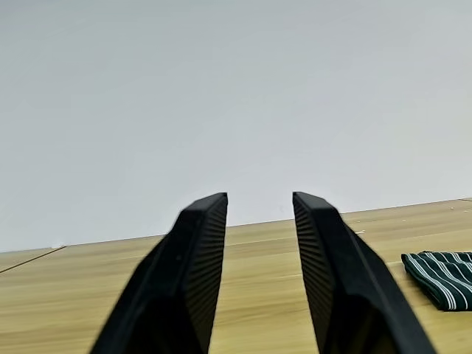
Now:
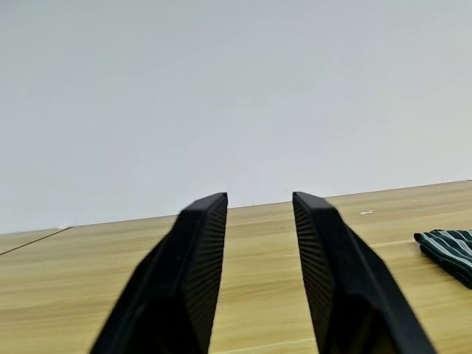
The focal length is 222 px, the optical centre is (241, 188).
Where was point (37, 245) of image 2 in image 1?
[31, 265]
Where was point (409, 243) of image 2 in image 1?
[396, 264]
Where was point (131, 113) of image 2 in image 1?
[130, 135]
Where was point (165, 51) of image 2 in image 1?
[165, 78]
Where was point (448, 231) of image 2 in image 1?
[433, 253]
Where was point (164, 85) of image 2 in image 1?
[163, 109]
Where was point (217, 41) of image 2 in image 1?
[214, 70]
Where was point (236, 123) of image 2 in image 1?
[232, 145]
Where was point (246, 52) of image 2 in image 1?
[242, 80]
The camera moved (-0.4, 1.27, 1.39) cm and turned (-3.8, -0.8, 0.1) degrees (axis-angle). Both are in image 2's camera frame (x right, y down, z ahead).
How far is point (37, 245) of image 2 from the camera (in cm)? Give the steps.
Same point in image 1: (31, 265)
Lens distortion: small
Without the rotation = (31, 265) rotated by (3.8, 0.8, -0.1) degrees = (41, 248)
Parallax in x = 41 − 37 = 4 px, too small to triangulate
Depth by eye ≈ 56.0 cm
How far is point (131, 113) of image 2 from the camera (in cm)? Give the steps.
Same point in image 1: (130, 135)
Lens distortion: small
Without the rotation = (130, 135) rotated by (3.8, 0.8, -0.1) degrees = (132, 120)
Parallax in y = 120 − 113 = 7 px, too small to triangulate
Depth by eye ≈ 57.2 cm
